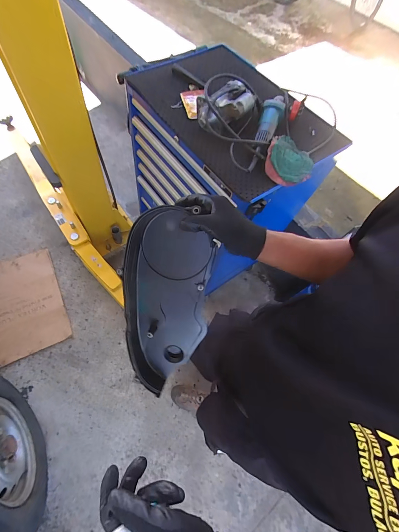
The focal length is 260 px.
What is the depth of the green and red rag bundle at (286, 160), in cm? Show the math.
Edge pixels: (286, 135), (286, 186)
Actual size ≈ 15.3 cm
Size in pixels = 186 − 135 = 51 px
Depth = focal length × actual size ÷ size in pixels = 260 × 15.3 ÷ 51 = 78.0 cm
